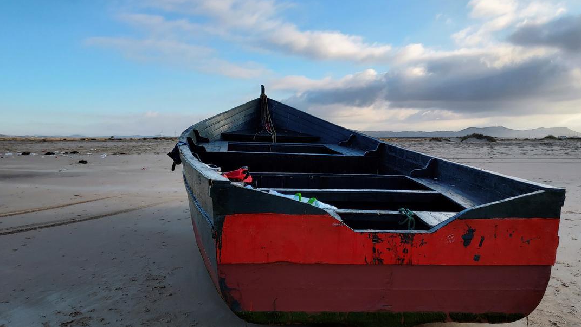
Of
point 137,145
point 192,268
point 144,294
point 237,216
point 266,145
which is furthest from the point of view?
point 137,145

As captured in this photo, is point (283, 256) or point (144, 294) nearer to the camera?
point (283, 256)

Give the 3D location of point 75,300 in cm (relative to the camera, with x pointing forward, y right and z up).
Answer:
(283, -172, -110)

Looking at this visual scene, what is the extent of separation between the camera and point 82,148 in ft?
69.3

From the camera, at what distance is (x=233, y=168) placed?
4.54 metres

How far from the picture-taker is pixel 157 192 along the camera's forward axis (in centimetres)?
758

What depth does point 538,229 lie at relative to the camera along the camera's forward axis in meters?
1.89

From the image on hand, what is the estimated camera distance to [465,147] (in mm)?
21605

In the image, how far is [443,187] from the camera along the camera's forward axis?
314 centimetres

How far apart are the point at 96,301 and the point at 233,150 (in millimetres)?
3039

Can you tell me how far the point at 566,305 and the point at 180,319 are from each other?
2946 mm

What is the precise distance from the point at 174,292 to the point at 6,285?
150cm

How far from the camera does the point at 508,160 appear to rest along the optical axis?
14.0 metres

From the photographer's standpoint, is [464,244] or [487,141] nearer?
[464,244]

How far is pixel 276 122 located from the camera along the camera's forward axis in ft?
26.5

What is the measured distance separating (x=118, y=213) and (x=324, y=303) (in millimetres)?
4746

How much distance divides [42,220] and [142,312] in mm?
3503

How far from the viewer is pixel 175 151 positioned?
4.37 metres

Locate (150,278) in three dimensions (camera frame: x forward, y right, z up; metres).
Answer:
(3.27, -1.29, -1.06)

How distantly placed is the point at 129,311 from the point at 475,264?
2415 mm

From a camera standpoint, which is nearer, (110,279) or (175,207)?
(110,279)

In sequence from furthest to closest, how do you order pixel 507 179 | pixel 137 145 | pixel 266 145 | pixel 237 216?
pixel 137 145 → pixel 266 145 → pixel 507 179 → pixel 237 216

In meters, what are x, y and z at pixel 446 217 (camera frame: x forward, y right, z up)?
(2.30, 1.02, -0.35)
